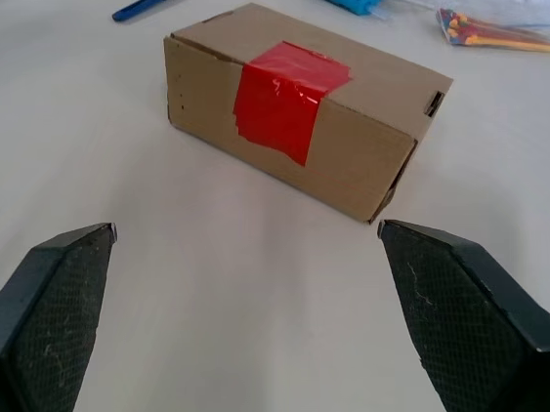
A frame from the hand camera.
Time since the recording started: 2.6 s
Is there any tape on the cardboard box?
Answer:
Yes, there is.
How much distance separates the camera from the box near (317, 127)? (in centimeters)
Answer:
The camera is 20.6 cm from the box near (317, 127).
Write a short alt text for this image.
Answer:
A gripper's two dark fingers in front of a taped cardboard box on a pale surface.
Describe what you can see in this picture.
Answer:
Two dark gripper fingers reach over a pale surface toward a brown cardboard box with red tape on it, with a blue item and some clear plastic packaging behind it.
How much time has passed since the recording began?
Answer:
2.6 seconds have passed since the recording began.
